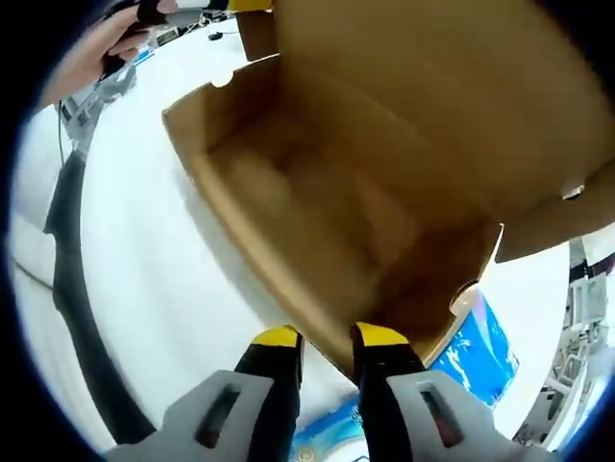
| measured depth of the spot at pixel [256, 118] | 227 millimeters |
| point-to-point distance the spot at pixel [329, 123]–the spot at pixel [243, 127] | 116 millimeters |
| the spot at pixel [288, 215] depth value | 189 millimeters |
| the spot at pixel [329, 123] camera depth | 193 millimeters |
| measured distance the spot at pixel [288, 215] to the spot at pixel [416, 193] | 122 millimeters |
